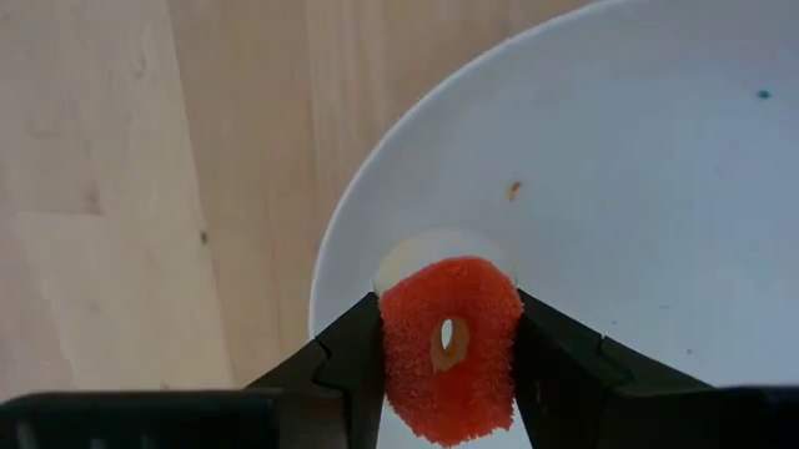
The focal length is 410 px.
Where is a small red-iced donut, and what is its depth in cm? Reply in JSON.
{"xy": [447, 382], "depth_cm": 8.8}
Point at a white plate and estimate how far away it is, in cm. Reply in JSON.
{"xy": [608, 111], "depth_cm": 10.1}
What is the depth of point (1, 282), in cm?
19.0
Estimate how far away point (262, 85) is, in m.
0.13
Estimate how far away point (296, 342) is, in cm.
16.0
